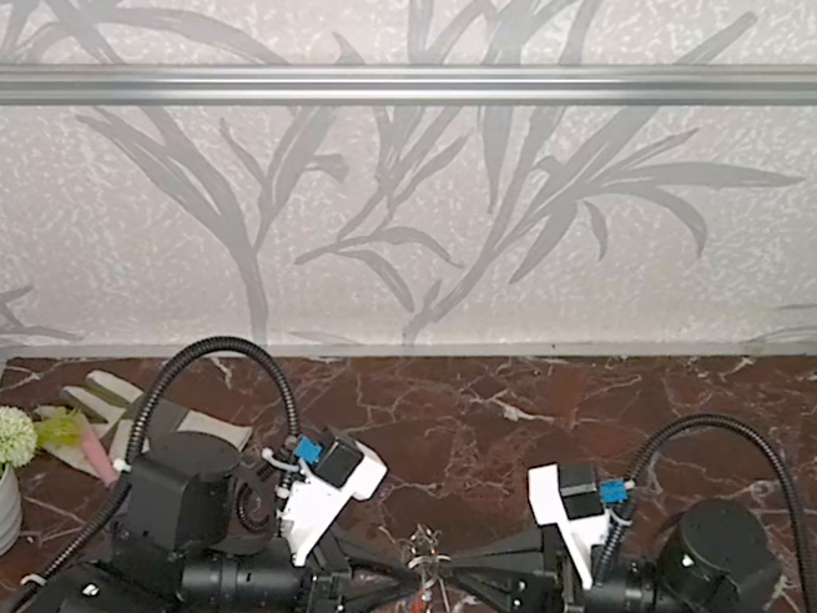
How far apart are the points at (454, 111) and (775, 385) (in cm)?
56.3
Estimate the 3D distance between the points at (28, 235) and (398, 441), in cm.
52.7
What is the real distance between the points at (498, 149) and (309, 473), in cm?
59.1
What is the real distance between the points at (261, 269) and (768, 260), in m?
0.66
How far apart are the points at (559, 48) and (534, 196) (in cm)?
18.8
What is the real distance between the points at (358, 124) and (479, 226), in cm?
20.6
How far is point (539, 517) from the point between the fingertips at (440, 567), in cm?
10.2
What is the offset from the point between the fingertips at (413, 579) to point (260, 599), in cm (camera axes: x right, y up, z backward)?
-10.8, -0.4, 6.5
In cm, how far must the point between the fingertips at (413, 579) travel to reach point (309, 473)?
13.0
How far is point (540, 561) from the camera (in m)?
0.67
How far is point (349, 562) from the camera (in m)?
0.65
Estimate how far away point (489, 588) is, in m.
0.70
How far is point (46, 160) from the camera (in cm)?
105.9
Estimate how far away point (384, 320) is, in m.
1.25
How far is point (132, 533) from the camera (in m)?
0.58
